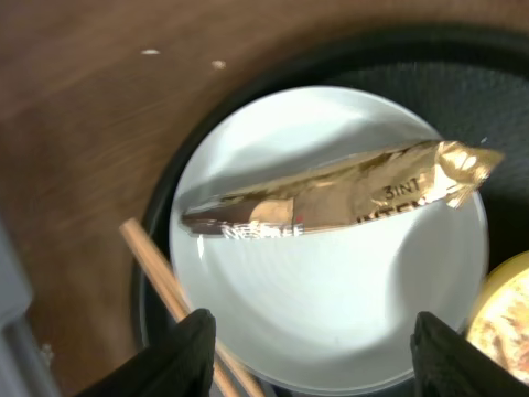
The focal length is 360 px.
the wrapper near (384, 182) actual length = 178 mm
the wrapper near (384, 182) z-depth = 181 mm
